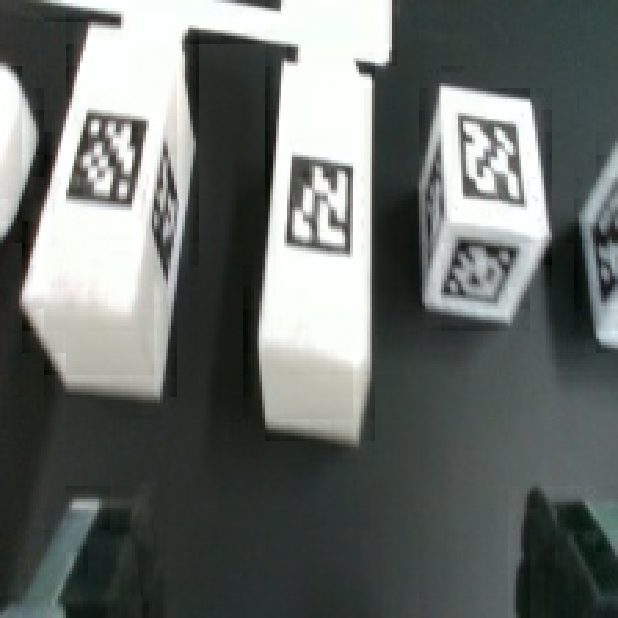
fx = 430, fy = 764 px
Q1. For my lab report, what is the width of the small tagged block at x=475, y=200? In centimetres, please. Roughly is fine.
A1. approx. 4cm

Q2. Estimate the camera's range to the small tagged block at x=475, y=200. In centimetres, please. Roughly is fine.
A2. approx. 14cm

